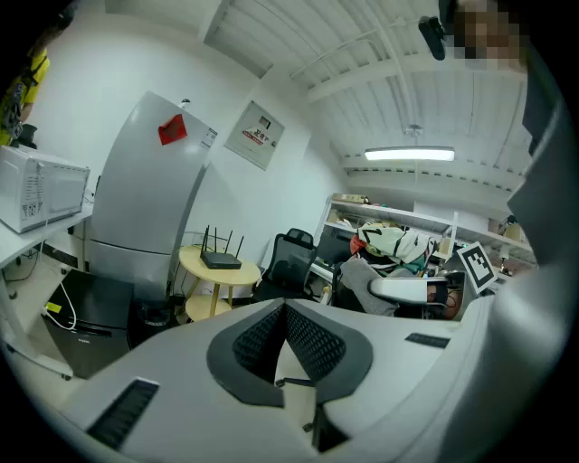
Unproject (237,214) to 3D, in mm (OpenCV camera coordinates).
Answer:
(-490, -138, 1289)

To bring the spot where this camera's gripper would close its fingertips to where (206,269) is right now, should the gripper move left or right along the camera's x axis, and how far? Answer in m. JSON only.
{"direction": "left", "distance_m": 0.488}

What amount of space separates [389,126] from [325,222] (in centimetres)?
194.0

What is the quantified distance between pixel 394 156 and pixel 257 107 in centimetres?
183.3

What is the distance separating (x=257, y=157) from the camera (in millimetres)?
1272

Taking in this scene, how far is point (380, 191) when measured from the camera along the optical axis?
8.650 feet

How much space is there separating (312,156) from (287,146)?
774 millimetres

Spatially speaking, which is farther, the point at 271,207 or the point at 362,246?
the point at 271,207

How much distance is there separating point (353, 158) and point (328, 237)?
6.167 ft

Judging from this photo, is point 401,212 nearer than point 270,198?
No

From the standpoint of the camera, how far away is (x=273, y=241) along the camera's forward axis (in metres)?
1.662

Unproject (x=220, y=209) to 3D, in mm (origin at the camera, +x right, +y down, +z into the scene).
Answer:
(-615, -178, 1169)

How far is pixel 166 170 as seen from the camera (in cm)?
57.9

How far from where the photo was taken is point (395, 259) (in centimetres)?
38.7

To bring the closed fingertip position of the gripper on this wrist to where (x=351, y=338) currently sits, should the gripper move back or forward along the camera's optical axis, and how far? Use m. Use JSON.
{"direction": "back", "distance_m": 0.061}

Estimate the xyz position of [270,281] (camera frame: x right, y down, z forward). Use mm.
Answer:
(-189, 602, 1486)

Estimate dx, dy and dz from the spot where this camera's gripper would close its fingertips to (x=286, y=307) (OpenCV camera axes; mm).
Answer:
(-9, 7, -15)

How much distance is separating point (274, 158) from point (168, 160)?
1.061 meters

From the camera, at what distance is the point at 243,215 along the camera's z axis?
1.335 metres

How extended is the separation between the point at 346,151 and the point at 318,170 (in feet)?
3.047

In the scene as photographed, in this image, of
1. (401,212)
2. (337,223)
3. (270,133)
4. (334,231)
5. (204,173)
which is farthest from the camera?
(334,231)

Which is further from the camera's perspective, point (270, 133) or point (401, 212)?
point (401, 212)

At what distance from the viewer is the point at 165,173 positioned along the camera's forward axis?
1.888 feet

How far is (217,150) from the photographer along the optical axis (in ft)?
3.351

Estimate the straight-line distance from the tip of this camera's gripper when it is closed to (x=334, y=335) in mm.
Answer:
58

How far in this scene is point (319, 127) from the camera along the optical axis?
6.718 ft

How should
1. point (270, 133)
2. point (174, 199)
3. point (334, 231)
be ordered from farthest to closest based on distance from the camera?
point (334, 231), point (270, 133), point (174, 199)
